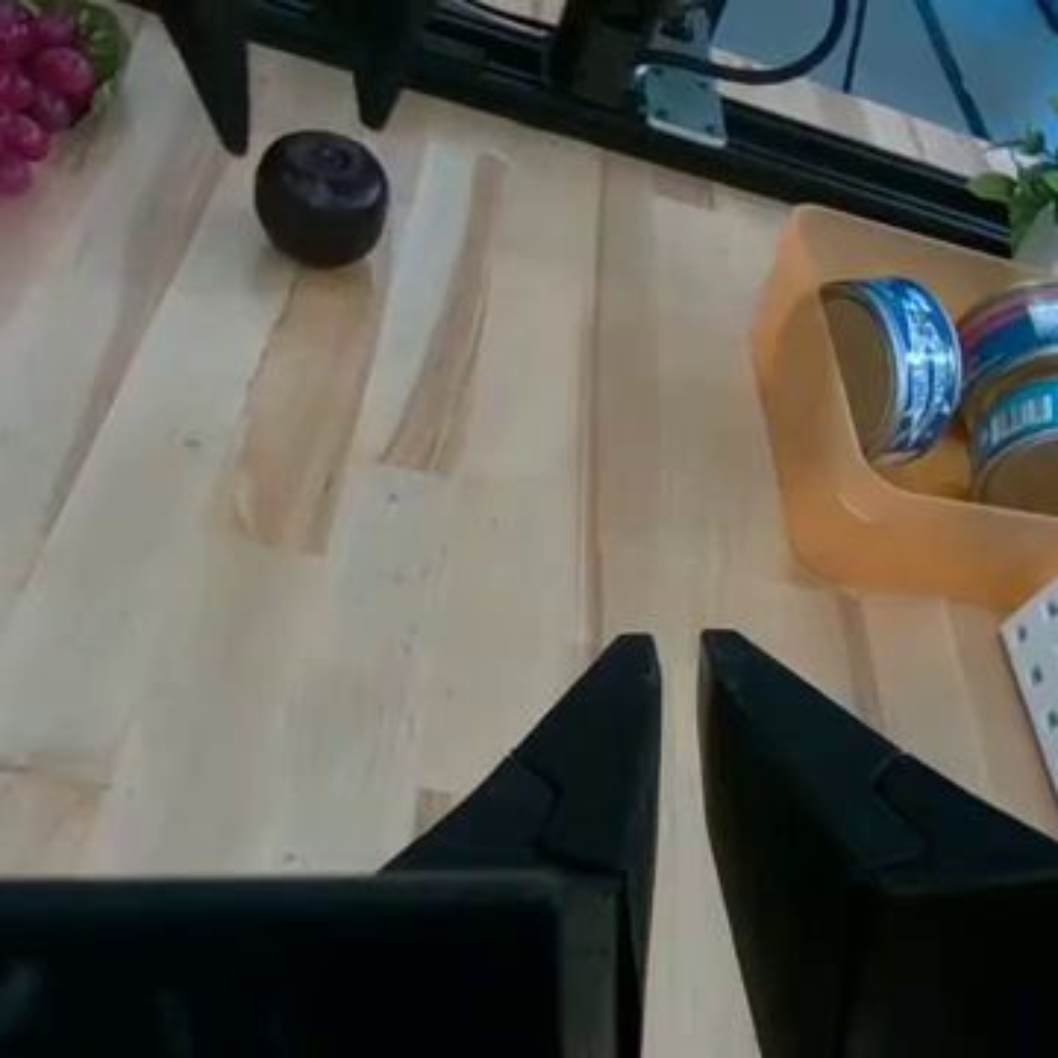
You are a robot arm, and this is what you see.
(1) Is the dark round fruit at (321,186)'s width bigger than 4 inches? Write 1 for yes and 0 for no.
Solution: 0
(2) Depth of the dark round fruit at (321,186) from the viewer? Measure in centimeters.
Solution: It's 39.8 centimeters away.
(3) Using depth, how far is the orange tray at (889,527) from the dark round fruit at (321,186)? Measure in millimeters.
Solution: It comes to 271 millimeters.
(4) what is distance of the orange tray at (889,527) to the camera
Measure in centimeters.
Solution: The orange tray at (889,527) sits about 37.7 centimeters away.
